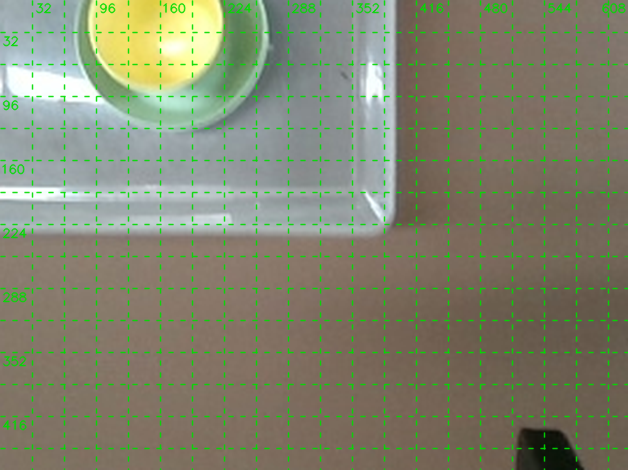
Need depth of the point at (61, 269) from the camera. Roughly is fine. 0.61 metres
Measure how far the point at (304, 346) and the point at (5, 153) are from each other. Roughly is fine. 0.24 metres
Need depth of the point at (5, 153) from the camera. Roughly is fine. 0.60 metres
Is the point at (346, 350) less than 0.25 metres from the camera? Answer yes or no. no
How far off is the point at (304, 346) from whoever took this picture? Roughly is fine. 0.62 metres
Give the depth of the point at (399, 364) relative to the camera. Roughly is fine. 0.62 metres
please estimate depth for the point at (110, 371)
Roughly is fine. 0.62 metres
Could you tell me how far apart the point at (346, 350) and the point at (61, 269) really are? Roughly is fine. 0.20 metres
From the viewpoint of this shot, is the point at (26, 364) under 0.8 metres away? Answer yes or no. yes
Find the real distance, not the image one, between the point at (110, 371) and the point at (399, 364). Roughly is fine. 0.20 metres
